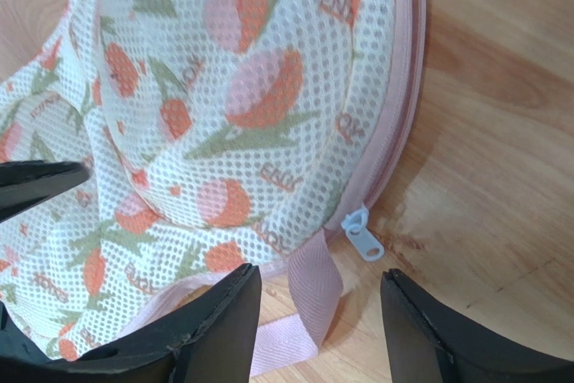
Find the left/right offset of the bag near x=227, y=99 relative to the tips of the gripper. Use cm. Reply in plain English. 3.0 cm left to line up with the bag.
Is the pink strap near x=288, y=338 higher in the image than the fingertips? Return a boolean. False.
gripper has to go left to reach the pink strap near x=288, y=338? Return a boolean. True
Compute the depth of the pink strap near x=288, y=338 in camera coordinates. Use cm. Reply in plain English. Around 19.0 cm.
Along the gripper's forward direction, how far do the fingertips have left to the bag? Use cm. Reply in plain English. Something like 3.9 cm.
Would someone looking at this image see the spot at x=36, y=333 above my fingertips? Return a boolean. False.
